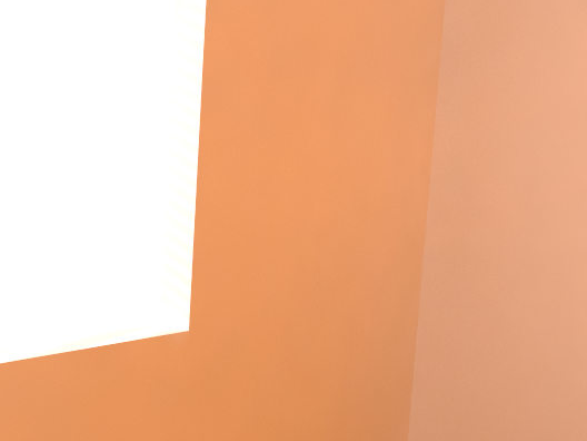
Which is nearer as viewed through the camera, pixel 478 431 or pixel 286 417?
pixel 286 417

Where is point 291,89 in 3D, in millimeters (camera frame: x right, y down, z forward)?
(-3, -351, 2686)

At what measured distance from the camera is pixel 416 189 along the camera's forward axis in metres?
3.27

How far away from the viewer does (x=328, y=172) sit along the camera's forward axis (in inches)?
113

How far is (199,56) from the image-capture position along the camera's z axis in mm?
2411

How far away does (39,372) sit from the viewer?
211cm

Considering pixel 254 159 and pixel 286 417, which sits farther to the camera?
pixel 286 417

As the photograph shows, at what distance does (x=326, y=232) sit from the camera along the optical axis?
289cm

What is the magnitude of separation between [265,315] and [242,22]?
0.78 m

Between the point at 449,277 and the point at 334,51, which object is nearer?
the point at 334,51

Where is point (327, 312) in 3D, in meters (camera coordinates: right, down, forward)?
(0.10, 0.27, 2.93)

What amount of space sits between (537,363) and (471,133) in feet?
2.55

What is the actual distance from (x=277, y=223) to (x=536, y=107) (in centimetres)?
97

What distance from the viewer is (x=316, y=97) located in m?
2.78

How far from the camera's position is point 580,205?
3.01 meters

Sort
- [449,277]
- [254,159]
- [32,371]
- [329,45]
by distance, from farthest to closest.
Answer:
[449,277] → [329,45] → [254,159] → [32,371]

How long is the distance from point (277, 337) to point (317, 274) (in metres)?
0.24

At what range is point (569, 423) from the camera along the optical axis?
304 centimetres

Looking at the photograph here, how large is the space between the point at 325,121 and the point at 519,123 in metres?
0.70

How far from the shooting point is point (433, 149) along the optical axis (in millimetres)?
3321

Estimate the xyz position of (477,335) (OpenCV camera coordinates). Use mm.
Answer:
(611, 382, 3237)

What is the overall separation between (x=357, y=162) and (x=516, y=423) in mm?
1009

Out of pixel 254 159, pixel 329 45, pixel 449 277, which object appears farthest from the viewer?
pixel 449 277
